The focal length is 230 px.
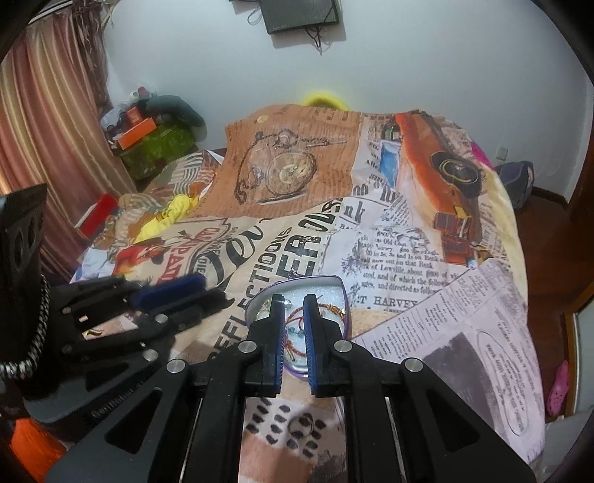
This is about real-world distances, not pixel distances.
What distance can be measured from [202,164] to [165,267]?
776 mm

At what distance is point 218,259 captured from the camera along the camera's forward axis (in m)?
0.33

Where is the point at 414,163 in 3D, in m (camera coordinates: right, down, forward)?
(0.308, -0.201, 0.479)

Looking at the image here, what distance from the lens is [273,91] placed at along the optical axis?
1.19 m

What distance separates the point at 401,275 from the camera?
0.23 meters

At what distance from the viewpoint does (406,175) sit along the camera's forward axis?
0.46 m

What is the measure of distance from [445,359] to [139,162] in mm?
1830

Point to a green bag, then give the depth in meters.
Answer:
(156,145), 1.253 meters

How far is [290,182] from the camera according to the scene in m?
0.52

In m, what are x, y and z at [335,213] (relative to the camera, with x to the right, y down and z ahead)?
(0.070, -0.048, 0.340)

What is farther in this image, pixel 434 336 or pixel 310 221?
pixel 310 221

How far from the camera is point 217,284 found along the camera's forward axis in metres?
0.30

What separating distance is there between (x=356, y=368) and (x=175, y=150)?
5.718ft

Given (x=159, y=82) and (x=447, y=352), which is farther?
(x=159, y=82)

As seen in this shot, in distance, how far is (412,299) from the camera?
21.1 cm

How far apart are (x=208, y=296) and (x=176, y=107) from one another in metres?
1.62

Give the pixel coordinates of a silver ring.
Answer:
[303, 425]

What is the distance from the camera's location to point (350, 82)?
1.02 meters

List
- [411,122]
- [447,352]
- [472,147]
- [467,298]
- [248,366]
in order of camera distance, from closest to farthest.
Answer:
1. [248,366]
2. [447,352]
3. [467,298]
4. [472,147]
5. [411,122]
